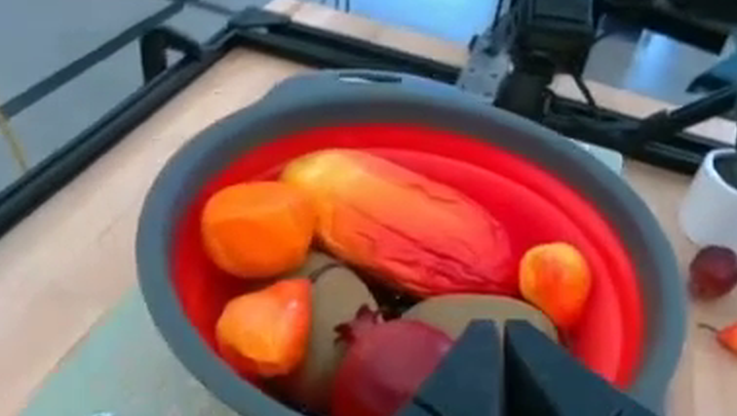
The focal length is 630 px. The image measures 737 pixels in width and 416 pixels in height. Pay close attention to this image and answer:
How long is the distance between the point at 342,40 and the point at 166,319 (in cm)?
69.3

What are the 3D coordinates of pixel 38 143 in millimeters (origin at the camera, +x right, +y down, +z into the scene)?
(-1003, -194, 2052)

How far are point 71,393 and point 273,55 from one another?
61.6 centimetres

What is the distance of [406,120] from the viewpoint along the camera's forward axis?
31.4 centimetres

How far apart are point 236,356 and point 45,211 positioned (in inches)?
16.23

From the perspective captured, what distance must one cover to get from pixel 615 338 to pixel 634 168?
531mm

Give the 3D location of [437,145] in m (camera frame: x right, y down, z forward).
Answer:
(0.036, -0.031, 0.317)

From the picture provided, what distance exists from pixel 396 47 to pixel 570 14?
0.244 metres

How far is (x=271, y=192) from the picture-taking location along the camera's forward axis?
0.250m

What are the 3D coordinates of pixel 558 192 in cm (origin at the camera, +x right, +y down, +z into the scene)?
(9.1, -0.7, 29.4)

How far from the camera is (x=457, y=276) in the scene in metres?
0.268

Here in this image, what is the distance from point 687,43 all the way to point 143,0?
2516 millimetres

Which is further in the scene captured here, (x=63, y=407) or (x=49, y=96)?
(x=49, y=96)

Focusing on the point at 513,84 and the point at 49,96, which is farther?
the point at 49,96

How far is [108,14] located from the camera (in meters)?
2.781

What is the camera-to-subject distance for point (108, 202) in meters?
0.571

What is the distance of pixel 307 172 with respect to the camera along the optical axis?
0.883 ft

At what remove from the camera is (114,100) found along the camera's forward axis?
2284 mm

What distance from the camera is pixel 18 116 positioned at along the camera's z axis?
2.150 meters

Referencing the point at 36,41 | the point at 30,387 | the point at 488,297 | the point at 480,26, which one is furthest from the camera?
the point at 480,26

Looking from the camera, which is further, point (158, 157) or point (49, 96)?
point (49, 96)

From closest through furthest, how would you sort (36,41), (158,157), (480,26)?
(158,157), (36,41), (480,26)

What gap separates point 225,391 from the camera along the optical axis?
17.4cm
